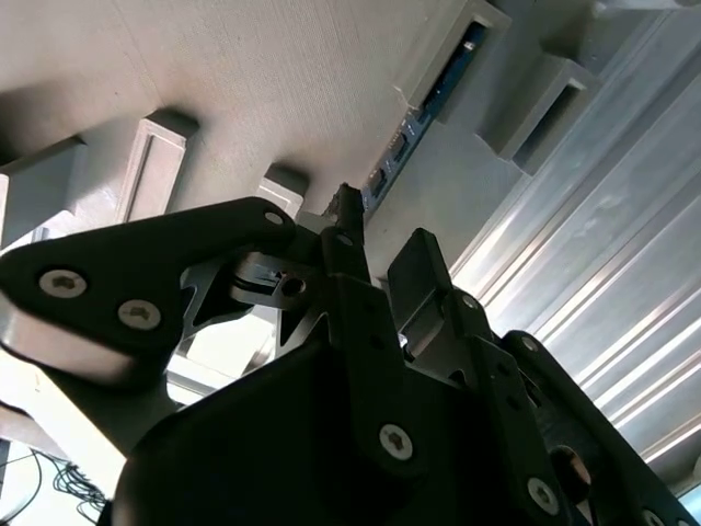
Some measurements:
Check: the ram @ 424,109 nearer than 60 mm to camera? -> no
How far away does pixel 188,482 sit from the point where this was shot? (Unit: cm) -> ~5.4 cm
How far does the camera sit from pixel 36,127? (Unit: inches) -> ~6.7 in
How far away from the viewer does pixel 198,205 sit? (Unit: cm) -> ~18.3 cm
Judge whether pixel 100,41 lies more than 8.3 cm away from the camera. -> yes
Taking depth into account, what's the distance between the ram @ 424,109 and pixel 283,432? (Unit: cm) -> ~11.2 cm
